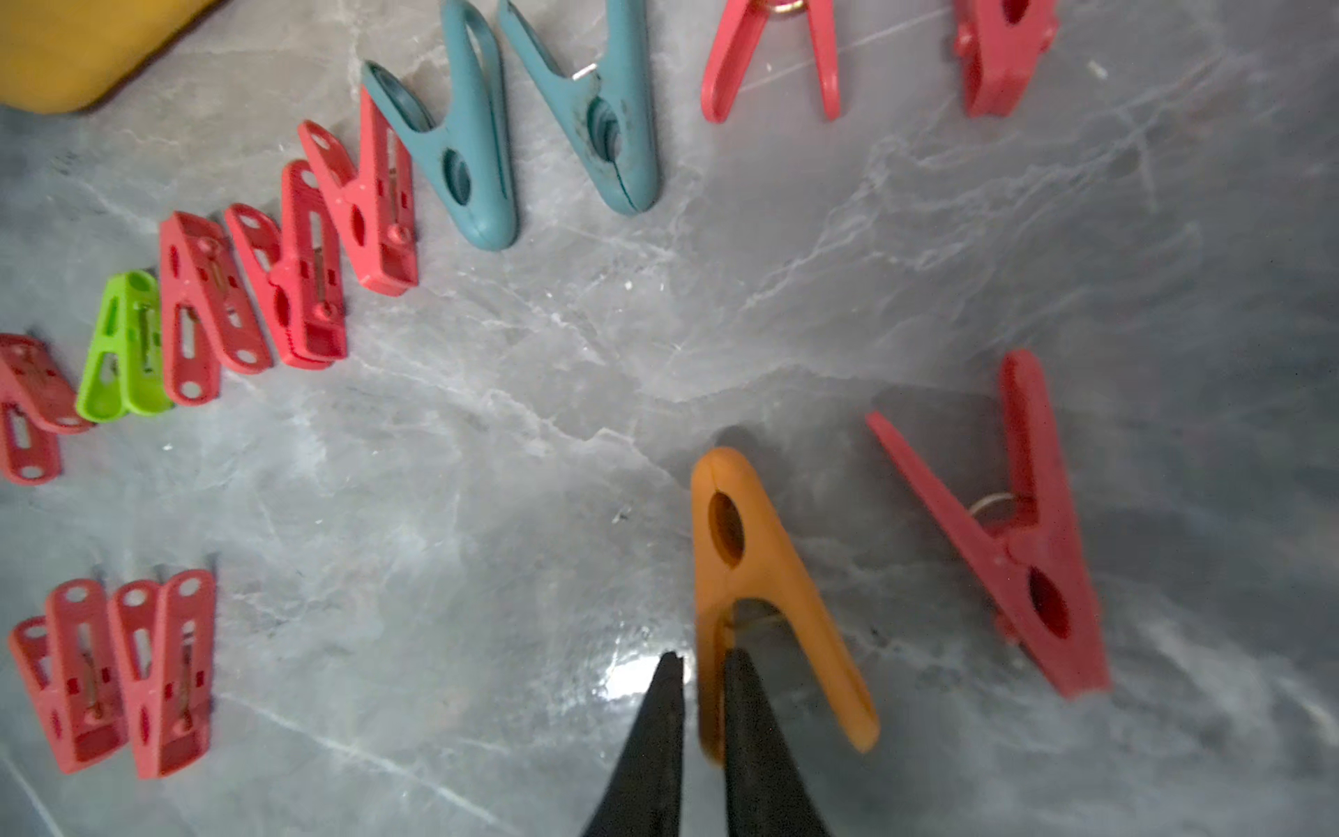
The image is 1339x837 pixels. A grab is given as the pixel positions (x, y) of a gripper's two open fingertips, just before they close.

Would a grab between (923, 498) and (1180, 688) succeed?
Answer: No

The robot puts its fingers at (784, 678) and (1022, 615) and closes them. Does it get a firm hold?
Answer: No

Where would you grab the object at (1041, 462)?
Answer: [[882, 568], [1133, 465]]

